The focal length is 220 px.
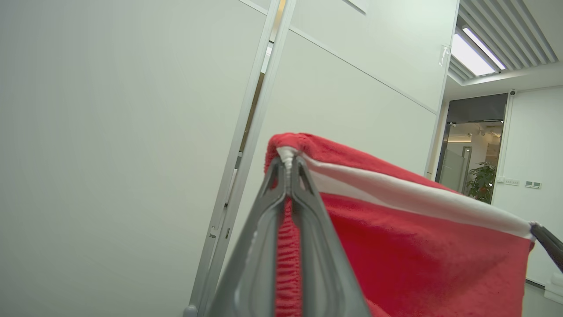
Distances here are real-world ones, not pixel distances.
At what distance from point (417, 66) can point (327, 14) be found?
578 millimetres

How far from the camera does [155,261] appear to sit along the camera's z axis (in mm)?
626

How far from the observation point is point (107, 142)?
0.55 metres

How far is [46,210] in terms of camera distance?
0.51 meters

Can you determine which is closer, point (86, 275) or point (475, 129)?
point (86, 275)

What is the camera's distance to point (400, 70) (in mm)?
1016

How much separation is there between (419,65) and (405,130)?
34.4 cm

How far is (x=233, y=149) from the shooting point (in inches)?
27.51

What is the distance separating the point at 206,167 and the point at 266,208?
639mm

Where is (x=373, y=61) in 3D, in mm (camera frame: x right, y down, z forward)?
(404, -392, 937)

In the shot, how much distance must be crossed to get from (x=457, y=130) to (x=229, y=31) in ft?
13.49

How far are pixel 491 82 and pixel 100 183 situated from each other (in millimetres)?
4099

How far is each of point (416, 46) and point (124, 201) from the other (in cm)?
138.4

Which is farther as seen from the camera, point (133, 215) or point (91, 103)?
point (133, 215)

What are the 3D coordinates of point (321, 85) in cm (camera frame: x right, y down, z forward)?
(15.3, -25.3, 82.5)

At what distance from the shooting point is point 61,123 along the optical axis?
50.7cm

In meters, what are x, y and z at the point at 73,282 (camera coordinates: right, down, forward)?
(-0.564, 0.358, 0.540)

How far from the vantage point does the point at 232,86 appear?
0.67 meters

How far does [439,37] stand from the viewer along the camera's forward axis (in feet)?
3.73

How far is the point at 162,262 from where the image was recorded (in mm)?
635

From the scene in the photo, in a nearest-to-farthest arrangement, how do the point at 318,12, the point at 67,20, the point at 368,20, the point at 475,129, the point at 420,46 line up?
the point at 67,20 → the point at 318,12 → the point at 368,20 → the point at 420,46 → the point at 475,129

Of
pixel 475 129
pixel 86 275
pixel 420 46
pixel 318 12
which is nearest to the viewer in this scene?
pixel 86 275

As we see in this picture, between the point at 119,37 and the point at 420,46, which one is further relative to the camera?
the point at 420,46
